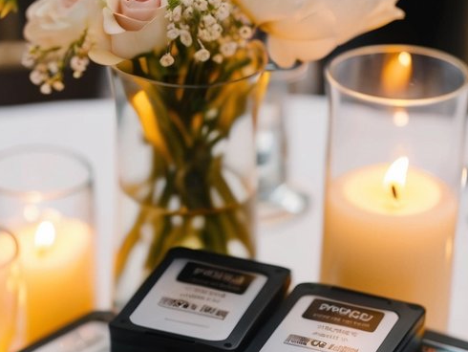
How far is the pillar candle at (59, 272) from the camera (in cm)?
129.1
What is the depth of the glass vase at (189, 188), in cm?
118.1
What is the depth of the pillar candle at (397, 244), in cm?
119.2
